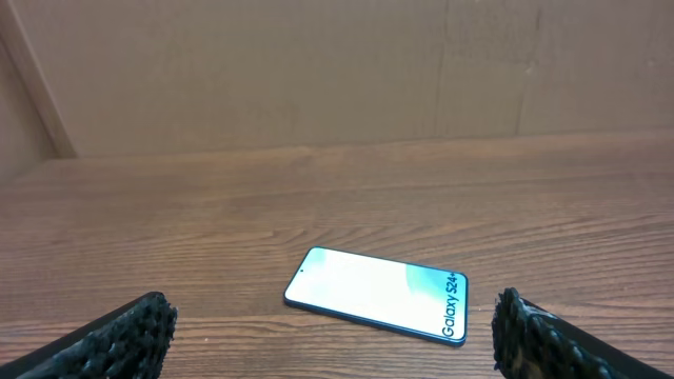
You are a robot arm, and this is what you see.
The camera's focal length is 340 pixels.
(1) What's the real length of the phone, longest dimension? Round it. Say it as you would aloud.
Solution: Fifteen centimetres
